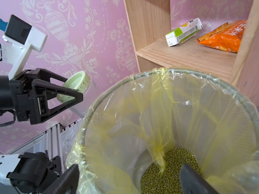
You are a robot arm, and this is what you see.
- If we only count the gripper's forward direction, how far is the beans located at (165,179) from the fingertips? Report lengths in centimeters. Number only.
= 13.6
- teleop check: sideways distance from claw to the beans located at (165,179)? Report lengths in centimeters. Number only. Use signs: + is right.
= +9.8
